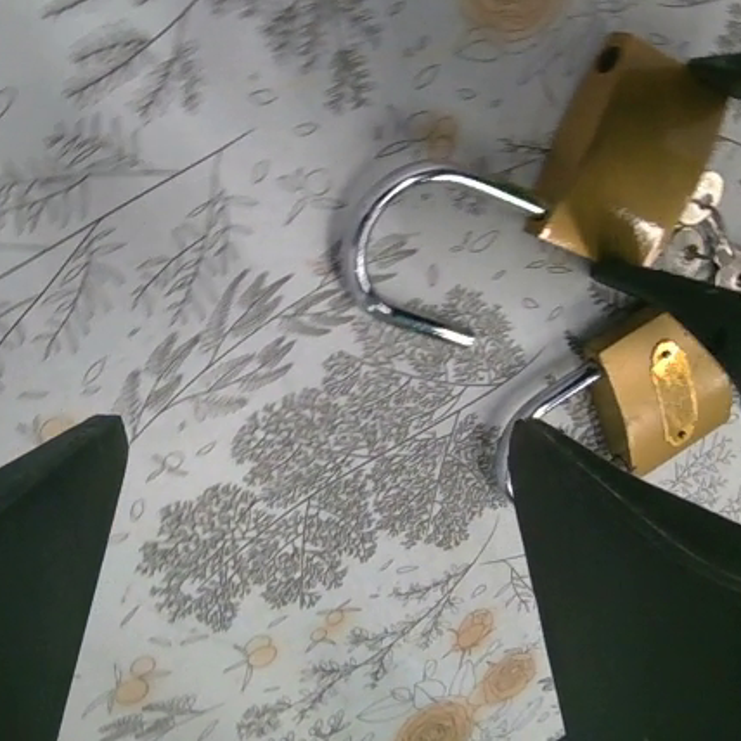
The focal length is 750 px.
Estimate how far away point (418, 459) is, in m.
0.270
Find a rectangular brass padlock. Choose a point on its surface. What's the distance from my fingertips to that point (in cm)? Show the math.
Where the fingertips would meet: at (316, 427), depth ≈ 14.9 cm
Rectangular brass padlock: at (637, 134), depth ≈ 23.3 cm
Forward = object depth - fingertip depth = 23.3 - 14.9 = 8.4 cm
Right of the fingertips ≈ 10.0 cm
Down from the fingertips ≈ -8.1 cm
Total distance = sqrt(forward^2 + right^2 + down^2) = sqrt(8.4^2 + 10.0^2 + (-8.1)^2) = 15.4 cm
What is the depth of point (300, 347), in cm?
23.8
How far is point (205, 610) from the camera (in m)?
0.260
